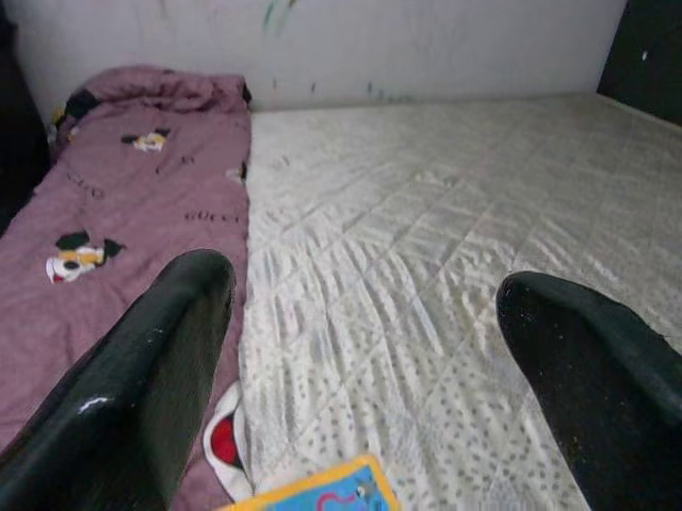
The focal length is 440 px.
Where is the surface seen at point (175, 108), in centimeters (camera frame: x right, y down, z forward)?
(-46.3, -40.9, 118.5)

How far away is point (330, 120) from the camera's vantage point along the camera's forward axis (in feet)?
4.188

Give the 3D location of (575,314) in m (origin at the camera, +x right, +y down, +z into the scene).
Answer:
(0.040, 0.010, 0.075)

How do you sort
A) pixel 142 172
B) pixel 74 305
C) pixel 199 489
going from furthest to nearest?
pixel 142 172, pixel 74 305, pixel 199 489

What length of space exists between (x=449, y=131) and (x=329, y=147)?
0.365m

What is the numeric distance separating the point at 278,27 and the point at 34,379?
3.610 ft

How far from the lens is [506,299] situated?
98mm

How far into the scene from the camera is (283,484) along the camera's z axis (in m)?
0.428

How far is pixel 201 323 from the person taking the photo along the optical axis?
0.082 m

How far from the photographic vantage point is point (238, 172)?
0.927 meters

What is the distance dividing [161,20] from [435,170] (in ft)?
2.761

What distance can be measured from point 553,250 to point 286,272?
46.7 centimetres

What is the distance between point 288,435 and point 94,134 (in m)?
0.959

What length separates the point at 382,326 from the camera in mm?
609

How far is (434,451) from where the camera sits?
46.2 centimetres

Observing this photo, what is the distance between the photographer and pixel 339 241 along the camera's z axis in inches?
30.52

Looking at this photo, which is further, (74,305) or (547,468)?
(74,305)

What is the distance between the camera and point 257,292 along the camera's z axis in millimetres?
664

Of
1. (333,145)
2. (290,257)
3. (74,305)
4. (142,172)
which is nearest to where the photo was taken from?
(74,305)

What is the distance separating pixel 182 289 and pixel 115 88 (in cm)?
130.6

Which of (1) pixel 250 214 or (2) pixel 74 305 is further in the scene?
(1) pixel 250 214

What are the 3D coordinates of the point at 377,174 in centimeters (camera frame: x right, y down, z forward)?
(7.8, -19.0, 99.7)

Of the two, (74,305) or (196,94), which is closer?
(74,305)
